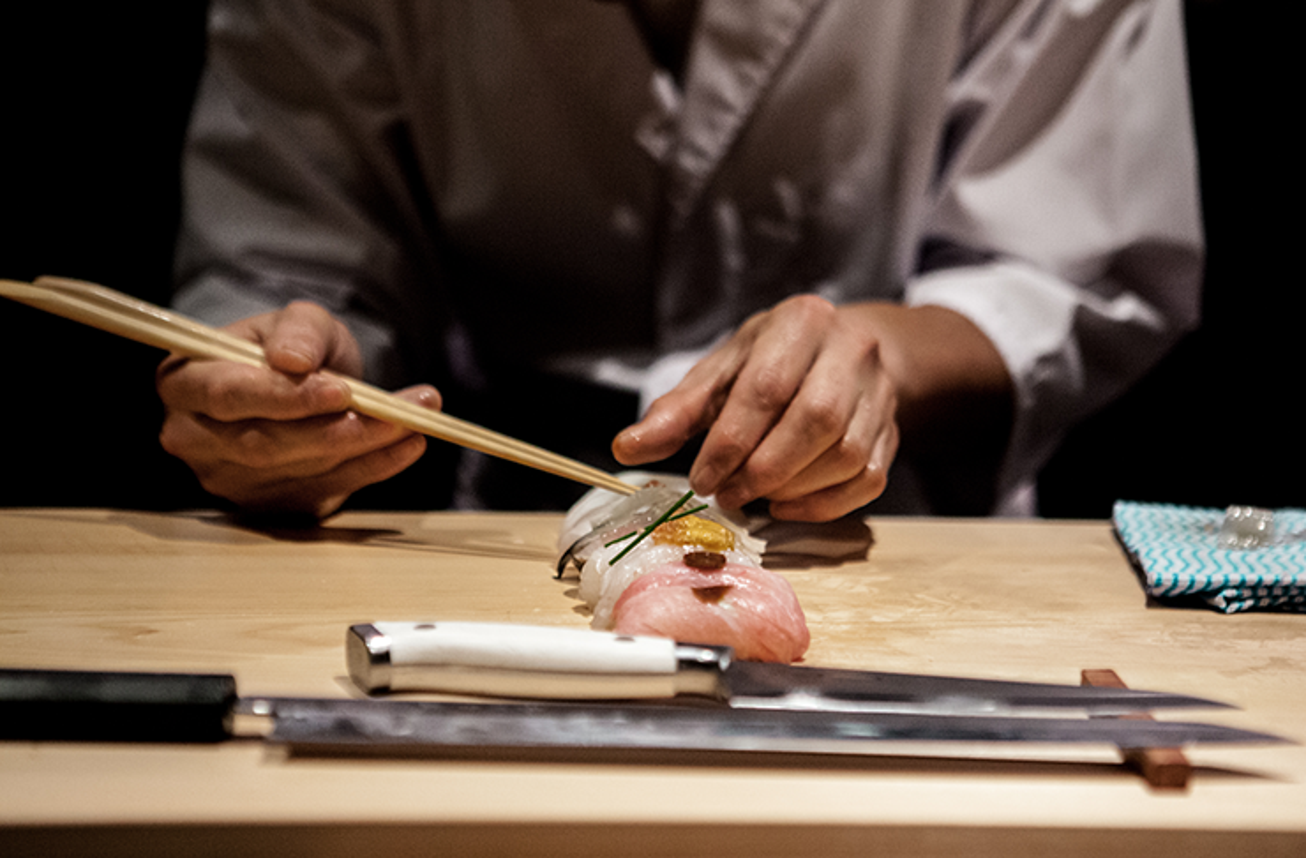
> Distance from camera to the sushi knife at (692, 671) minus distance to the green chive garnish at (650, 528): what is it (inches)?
-2.9
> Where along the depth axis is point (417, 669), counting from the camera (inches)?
16.0
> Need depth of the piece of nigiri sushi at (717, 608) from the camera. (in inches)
17.4
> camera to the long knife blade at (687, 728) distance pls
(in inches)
15.3
